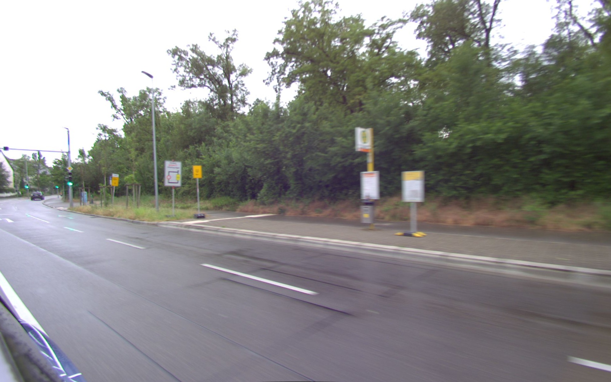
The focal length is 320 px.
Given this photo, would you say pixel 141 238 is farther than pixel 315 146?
No

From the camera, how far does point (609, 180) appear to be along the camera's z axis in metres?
10.4

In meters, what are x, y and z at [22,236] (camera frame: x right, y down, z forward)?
(-10.65, 1.72, 12.13)

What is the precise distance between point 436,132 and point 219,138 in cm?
2742

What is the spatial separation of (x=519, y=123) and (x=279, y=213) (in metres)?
11.4

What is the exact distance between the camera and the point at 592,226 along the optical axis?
30.4 ft

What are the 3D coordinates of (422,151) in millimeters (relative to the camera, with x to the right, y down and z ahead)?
(5085, -1559, 13227)

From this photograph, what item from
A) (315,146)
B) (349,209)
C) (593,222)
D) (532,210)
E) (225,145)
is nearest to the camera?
(593,222)

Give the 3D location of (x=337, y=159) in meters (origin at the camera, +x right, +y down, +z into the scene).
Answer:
(1.74, -1.38, 15.04)

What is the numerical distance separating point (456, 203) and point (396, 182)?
273 centimetres

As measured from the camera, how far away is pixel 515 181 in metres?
12.0

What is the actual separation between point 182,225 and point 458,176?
11.9 m

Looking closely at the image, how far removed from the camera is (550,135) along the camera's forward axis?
412 inches

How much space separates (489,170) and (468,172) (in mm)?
718

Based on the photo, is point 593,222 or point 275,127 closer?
point 593,222

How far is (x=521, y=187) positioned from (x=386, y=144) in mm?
5394

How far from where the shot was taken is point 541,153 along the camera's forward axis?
11341 millimetres

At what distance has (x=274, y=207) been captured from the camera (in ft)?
62.9

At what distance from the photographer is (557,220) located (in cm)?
985

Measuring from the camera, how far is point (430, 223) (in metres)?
12.0

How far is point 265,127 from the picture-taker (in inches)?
668

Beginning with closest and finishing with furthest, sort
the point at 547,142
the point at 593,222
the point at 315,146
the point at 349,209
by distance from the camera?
the point at 593,222 < the point at 547,142 < the point at 349,209 < the point at 315,146
